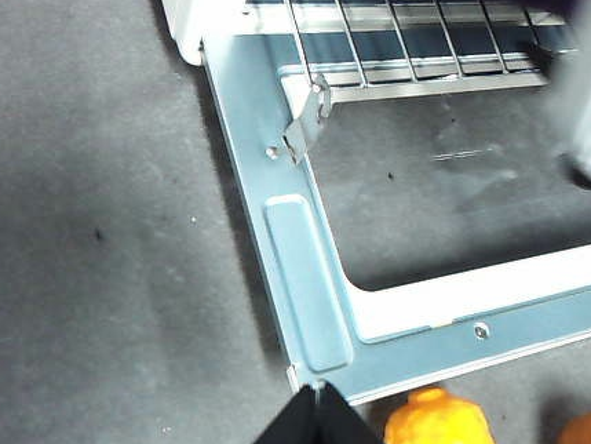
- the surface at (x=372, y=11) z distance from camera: 29.8 centimetres
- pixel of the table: (x=33, y=265)
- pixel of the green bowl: no green bowl in view
